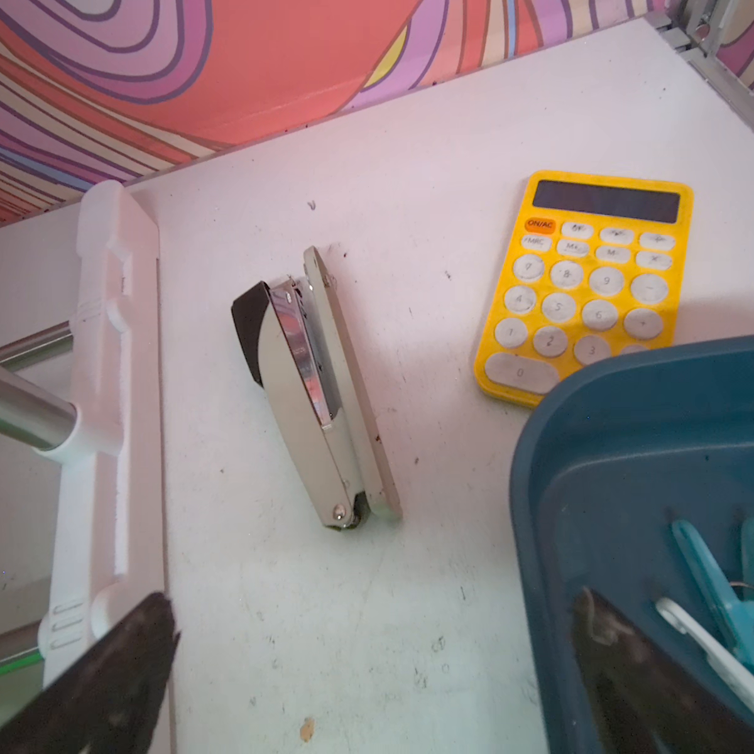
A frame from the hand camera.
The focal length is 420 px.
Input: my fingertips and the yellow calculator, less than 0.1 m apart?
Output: nope
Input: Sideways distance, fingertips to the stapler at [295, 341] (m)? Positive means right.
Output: -0.042
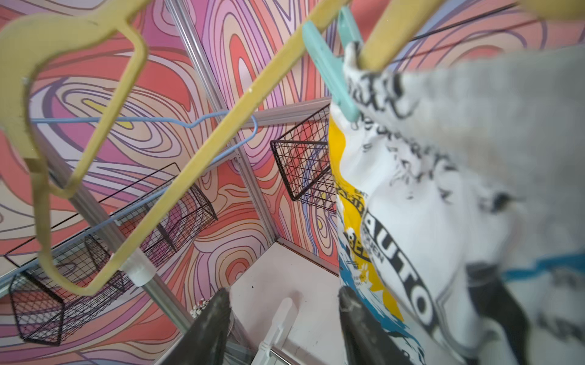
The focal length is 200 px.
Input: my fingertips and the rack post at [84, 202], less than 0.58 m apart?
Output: yep
